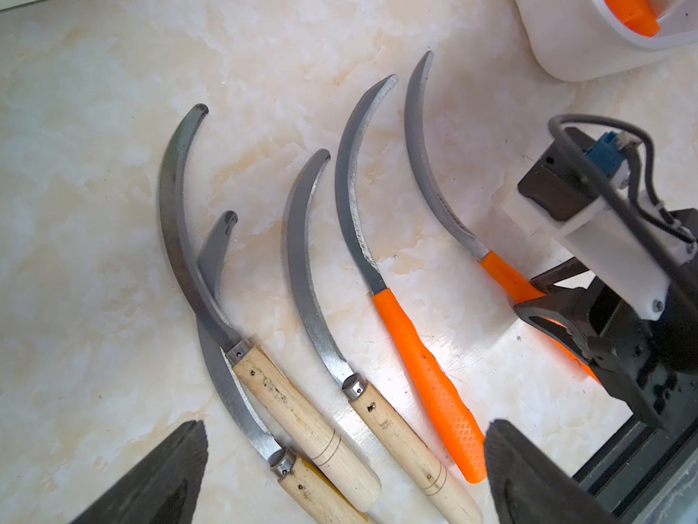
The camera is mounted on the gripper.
Going 100 millimeters along the direction the fingers point: short of the wooden handle at x=447, y=495 still? -> No
Is the orange handle at x=450, y=416 less than 110 millimeters from where the fingers end? -> No
For alignment with the wooden handle at x=447, y=495, would you move the gripper left or right? -> Horizontally, the wooden handle at x=447, y=495 is offset from the gripper to the right.
Quick one: in the hand's frame, is the wooden handle at x=447, y=495 up or down from the tool line, and how far? Use millimetres. -> In the wrist camera image, the vertical offset of the wooden handle at x=447, y=495 from the gripper's pointing line is 148 millimeters down.
